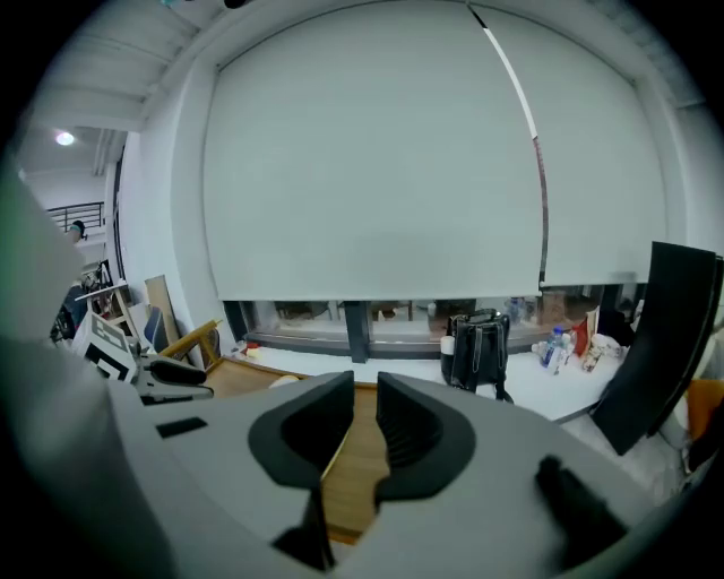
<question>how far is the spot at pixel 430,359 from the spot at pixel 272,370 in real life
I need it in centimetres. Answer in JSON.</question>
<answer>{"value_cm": 74.0}</answer>
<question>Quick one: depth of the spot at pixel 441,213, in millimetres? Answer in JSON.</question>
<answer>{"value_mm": 566}</answer>
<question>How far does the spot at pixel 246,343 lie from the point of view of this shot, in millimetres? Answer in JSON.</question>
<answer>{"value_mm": 1050}</answer>
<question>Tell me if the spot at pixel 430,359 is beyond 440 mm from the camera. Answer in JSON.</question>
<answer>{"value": true}</answer>
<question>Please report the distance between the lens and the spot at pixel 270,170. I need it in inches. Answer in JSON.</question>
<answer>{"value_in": 25.0}</answer>
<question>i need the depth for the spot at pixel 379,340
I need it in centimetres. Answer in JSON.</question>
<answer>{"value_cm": 96.8}</answer>
